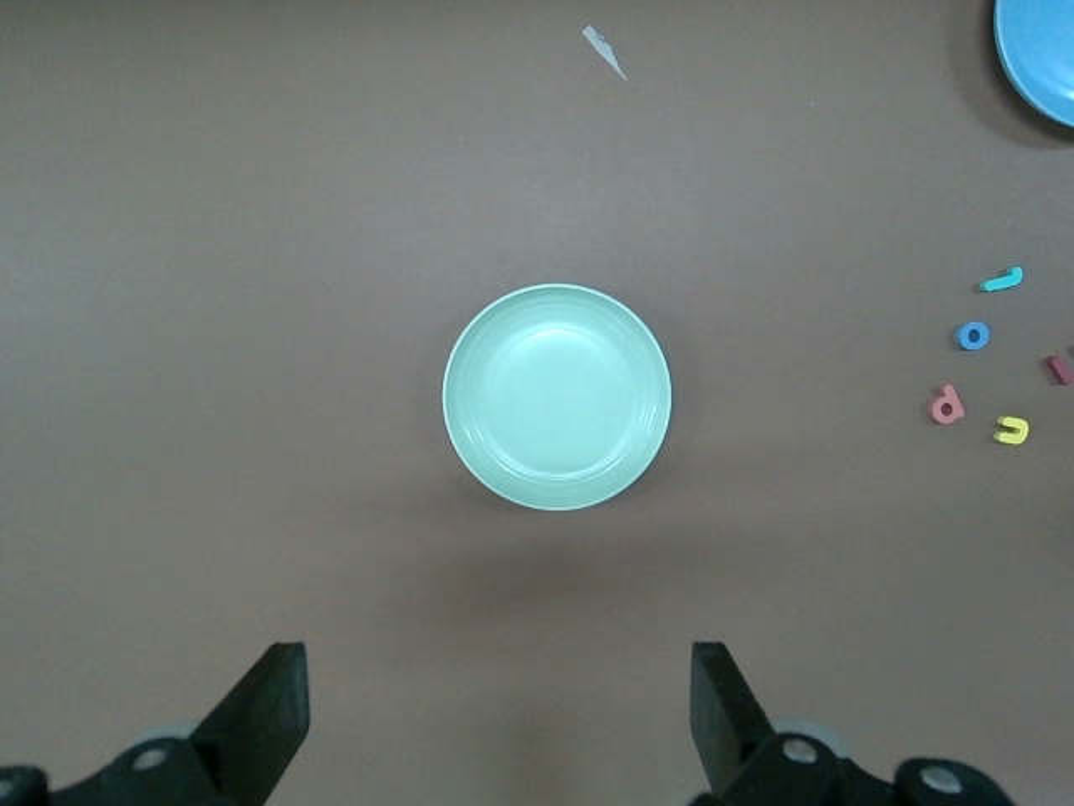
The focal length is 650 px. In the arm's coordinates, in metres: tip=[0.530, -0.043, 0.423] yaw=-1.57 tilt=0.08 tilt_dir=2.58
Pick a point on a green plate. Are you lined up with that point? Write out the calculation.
Green plate: at (557, 382)
Where the gripper would land: (552, 404)
Error right in the picture ≈ 0.005 m
Error up in the picture ≈ 0.020 m
Picture right, in the arm's axes = (cos(yaw), sin(yaw)) = (cos(-1.57), sin(-1.57)) = (0.001, -1.000)
Picture up, in the arm's axes = (-sin(yaw), cos(yaw)) = (1.000, 0.001)
Move = error right × picture right + error up × picture up = 0.005 × (0.001, -1.000) + 0.020 × (1.000, 0.001) = (0.020, -0.005) m
New position = tip + move = (0.530, -0.043) + (0.020, -0.005) = (0.550, -0.048) m
Distance to move = √(0.020² + (-0.005)²) = 0.021 m
Lined up (within 0.02 m)? 0.021 ≥ 0.02, so no
